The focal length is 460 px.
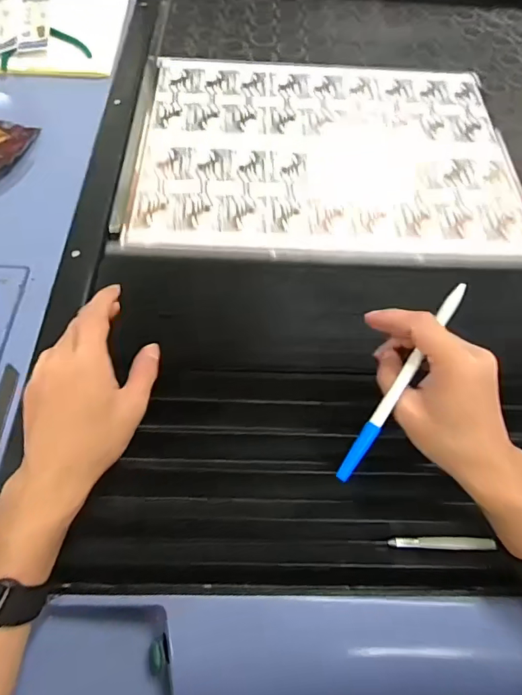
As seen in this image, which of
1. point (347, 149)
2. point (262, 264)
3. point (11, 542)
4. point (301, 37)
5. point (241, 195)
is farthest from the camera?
point (301, 37)

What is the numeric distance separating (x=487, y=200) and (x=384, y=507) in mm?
411

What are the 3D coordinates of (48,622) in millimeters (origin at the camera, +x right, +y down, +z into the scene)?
(-163, 210, 349)

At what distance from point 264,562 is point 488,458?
21.5 cm

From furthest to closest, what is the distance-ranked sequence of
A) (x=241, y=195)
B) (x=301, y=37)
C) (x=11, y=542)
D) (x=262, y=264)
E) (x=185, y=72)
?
(x=301, y=37), (x=185, y=72), (x=241, y=195), (x=262, y=264), (x=11, y=542)

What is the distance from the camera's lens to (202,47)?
724 mm

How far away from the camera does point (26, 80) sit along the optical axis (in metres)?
0.66

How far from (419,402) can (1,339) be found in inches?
15.33

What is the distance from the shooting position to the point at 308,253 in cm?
51.0

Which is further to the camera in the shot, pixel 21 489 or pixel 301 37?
pixel 301 37

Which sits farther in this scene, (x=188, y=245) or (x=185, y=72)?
(x=185, y=72)

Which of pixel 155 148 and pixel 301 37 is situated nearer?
pixel 155 148

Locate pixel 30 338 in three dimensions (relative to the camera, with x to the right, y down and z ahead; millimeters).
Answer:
(-228, -9, 451)

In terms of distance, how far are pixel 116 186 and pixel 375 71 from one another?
45.7cm

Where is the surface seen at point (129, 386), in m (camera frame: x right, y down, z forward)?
(-0.101, 0.030, 0.350)

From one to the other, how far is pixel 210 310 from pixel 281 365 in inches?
3.97

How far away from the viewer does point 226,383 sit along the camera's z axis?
1.678 feet

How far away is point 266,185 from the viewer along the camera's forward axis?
1.874 ft

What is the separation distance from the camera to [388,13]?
2.644 feet

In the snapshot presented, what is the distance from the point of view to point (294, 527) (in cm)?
41.6

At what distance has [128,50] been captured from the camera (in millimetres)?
700

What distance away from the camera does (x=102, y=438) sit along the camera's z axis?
1.056 feet

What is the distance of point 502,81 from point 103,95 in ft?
1.99
